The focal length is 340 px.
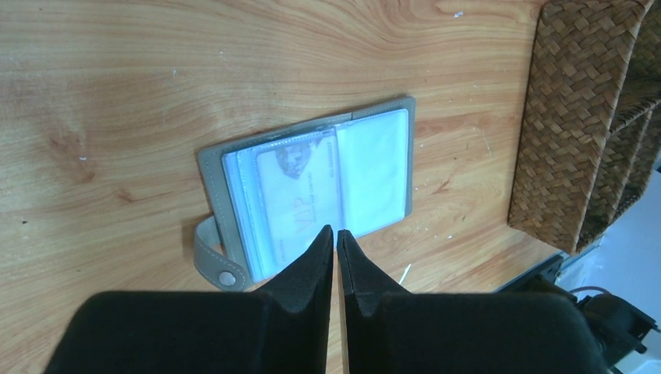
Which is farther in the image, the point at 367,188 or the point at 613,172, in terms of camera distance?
the point at 613,172

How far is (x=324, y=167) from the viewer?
0.226 meters

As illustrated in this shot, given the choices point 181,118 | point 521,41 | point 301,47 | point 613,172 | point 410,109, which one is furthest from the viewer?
point 613,172

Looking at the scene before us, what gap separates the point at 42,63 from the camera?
138 mm

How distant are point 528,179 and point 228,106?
33.9cm

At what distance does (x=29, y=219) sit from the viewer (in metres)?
0.155

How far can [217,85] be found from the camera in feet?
0.586

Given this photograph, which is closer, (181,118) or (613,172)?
(181,118)

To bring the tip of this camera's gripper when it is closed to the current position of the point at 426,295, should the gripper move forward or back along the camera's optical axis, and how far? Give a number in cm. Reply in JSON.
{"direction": "back", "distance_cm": 11.5}

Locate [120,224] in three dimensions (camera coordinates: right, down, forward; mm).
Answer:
(-115, 18, 178)

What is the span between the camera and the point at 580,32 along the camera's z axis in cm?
28.7

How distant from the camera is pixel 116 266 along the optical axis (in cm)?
18.4

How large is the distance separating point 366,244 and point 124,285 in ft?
0.595

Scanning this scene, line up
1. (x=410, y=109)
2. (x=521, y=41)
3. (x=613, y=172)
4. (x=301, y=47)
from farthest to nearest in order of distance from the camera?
(x=613, y=172) → (x=521, y=41) → (x=410, y=109) → (x=301, y=47)

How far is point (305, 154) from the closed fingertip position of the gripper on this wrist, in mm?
79

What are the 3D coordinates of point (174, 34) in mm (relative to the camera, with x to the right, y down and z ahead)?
(-77, -75, 160)

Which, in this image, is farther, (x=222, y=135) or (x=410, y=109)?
(x=410, y=109)

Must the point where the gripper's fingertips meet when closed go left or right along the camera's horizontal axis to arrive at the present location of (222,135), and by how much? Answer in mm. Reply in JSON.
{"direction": "left", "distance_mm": 64}

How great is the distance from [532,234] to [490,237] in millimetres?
47

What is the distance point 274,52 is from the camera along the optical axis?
0.620 feet

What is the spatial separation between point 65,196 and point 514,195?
0.422m

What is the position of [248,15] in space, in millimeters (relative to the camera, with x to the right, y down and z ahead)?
(-46, -91, 174)

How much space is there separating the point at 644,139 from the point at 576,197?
0.165 metres

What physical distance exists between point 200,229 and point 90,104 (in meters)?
0.084

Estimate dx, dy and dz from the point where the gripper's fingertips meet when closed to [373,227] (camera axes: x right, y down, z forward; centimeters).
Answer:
(3.1, 1.2, 12.7)

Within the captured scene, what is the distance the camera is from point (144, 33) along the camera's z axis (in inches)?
6.03

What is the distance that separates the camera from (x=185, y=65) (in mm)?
167
